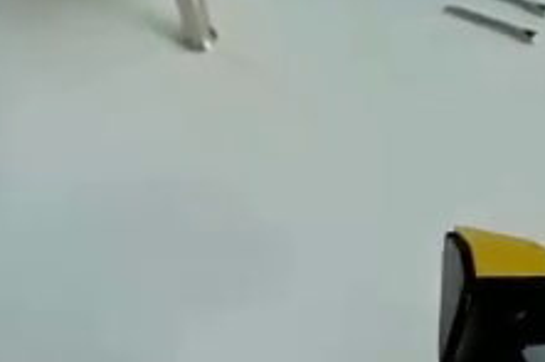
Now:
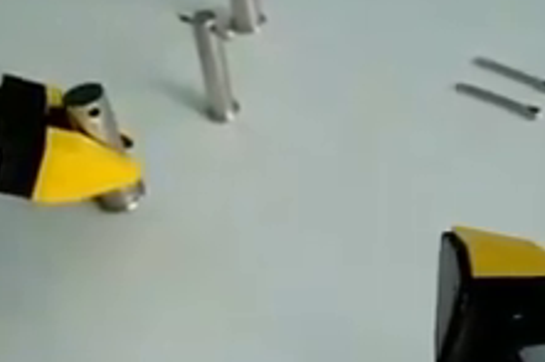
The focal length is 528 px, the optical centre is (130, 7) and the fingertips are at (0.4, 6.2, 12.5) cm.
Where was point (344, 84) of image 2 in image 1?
[326, 9]
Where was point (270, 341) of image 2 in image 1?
[261, 285]
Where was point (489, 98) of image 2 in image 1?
[481, 21]
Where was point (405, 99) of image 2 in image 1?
[393, 25]
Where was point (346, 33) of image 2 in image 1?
out of view
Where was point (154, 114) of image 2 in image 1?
[128, 44]
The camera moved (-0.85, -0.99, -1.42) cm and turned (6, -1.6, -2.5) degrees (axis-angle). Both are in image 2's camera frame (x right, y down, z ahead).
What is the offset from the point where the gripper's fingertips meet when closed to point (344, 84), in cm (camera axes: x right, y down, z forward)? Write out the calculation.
Match in image 1: (326, 9)
Lens distortion: too large to triangulate
Depth by eye ≈ 27.8 cm
Right of the camera ≈ 12.0 cm
Down from the camera ≈ 4.4 cm
From the fingertips = (right, down, depth) - fingertips = (12.0, 4.4, 27.8) - (0.4, 6.2, 12.5) = (11.6, -1.8, 15.3) cm
Is that point where the fingertips would close? no
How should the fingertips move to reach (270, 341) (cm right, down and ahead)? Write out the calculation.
Match in image 1: (261, 285)
Lens distortion: too large to triangulate
Depth by eye ≈ 15.7 cm
Right of the camera ≈ 5.0 cm
Down from the camera ≈ 12.0 cm
From the fingertips = (right, down, depth) - fingertips = (5.0, 12.0, 15.7) - (0.4, 6.2, 12.5) = (4.6, 5.8, 3.2) cm
Is that point where the fingertips would close? no
